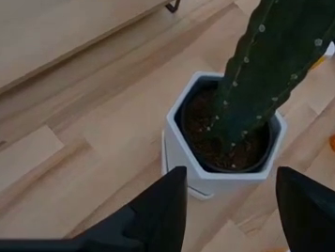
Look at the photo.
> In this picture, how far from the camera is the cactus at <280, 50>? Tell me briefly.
0.204 meters from the camera.
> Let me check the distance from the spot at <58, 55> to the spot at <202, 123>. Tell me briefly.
roughly 0.226 meters
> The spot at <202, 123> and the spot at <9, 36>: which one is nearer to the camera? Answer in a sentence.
It's the spot at <202, 123>.
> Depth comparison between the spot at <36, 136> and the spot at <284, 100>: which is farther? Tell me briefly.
Farther: the spot at <36, 136>
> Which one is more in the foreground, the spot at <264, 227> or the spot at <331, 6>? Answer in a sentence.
It looks like the spot at <331, 6> is nearer.
